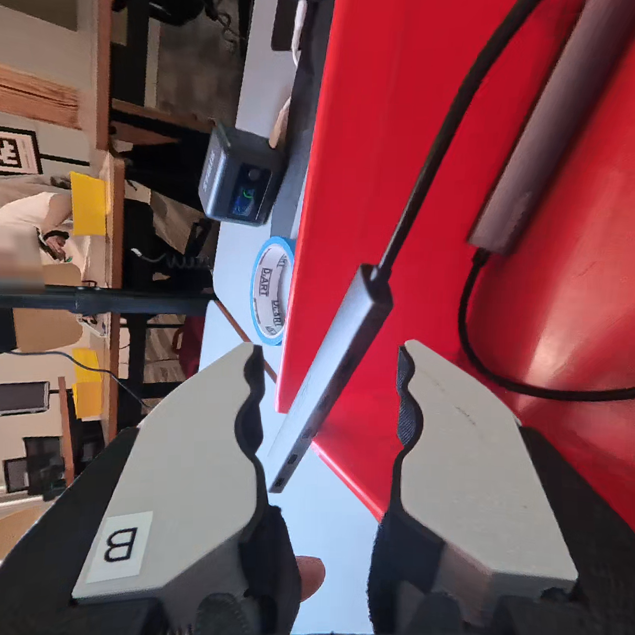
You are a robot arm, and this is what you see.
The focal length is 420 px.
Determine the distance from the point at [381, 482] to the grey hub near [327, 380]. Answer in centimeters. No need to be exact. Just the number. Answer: 5
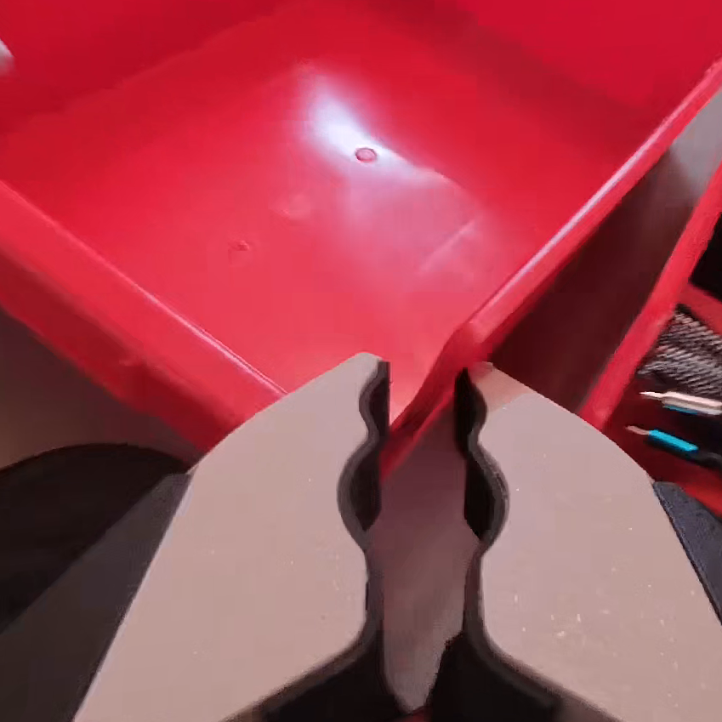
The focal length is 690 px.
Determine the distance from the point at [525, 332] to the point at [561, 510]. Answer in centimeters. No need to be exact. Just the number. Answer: 17
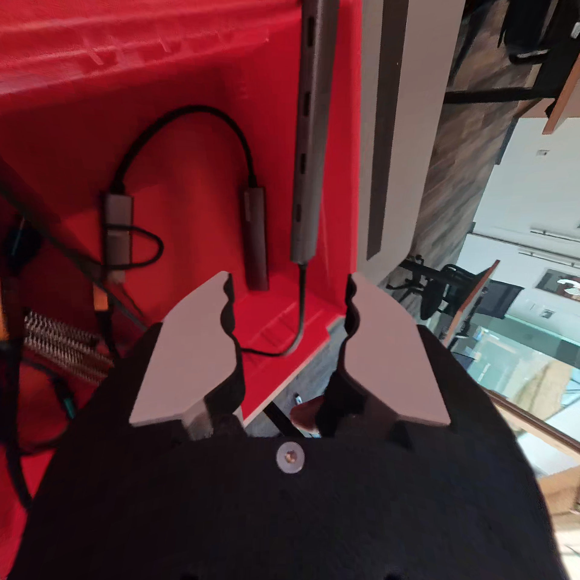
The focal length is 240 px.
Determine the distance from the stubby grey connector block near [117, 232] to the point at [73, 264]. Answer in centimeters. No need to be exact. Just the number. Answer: 3
